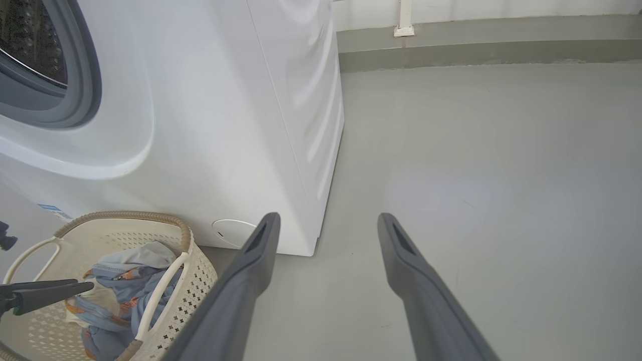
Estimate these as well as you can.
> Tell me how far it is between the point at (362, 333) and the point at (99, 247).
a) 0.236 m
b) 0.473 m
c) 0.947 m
b
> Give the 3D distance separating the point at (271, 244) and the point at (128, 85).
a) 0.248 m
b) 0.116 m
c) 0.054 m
a
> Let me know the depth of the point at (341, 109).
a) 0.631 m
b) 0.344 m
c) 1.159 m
a
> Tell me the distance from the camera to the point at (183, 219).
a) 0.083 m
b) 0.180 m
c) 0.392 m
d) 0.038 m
c
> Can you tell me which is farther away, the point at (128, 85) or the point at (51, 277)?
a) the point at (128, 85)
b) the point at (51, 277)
b
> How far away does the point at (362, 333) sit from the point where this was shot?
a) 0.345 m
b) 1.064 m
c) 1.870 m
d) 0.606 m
a
